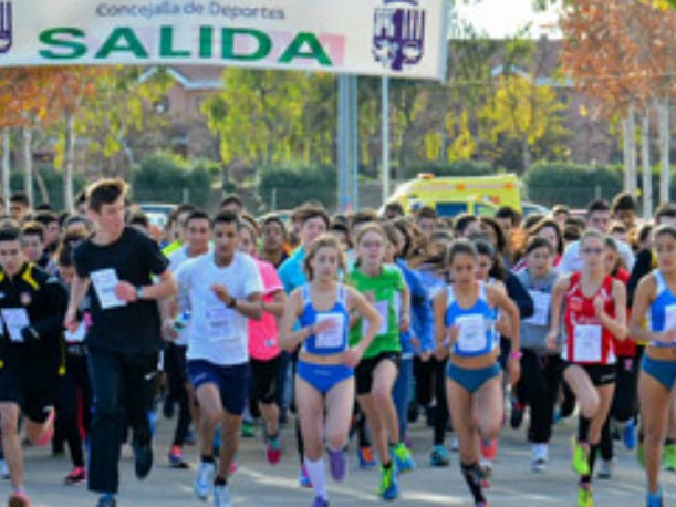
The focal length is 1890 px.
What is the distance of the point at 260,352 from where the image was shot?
43.5ft

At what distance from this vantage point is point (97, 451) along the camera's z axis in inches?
412

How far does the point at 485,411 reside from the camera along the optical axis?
1113cm

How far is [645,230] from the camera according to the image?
15.5 m

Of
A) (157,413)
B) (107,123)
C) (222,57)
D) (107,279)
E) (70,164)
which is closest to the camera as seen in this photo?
(107,279)

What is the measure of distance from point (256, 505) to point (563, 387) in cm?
484

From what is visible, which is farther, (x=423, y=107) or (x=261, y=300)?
(x=423, y=107)

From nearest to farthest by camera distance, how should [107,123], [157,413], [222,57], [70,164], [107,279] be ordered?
1. [107,279]
2. [157,413]
3. [222,57]
4. [70,164]
5. [107,123]

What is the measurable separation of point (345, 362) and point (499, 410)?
0.97 m

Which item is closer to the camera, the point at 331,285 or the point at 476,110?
the point at 331,285

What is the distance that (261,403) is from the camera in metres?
13.6

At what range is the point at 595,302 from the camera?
11820 millimetres

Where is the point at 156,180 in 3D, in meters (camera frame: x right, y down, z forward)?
(-6.36, -2.54, 66.52)

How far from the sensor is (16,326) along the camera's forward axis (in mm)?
11374

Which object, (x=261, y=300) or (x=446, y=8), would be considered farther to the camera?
(x=446, y=8)

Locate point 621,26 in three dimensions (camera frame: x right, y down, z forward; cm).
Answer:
(757, -608, 5042)

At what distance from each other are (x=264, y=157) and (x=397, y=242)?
189 ft

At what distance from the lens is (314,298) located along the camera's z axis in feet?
36.2

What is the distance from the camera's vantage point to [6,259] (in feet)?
38.1

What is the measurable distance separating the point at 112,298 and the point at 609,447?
157 inches

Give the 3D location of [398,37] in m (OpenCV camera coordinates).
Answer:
(0.68, -2.42, 21.19)

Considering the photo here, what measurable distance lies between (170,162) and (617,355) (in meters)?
55.9

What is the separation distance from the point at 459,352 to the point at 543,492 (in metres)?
1.53
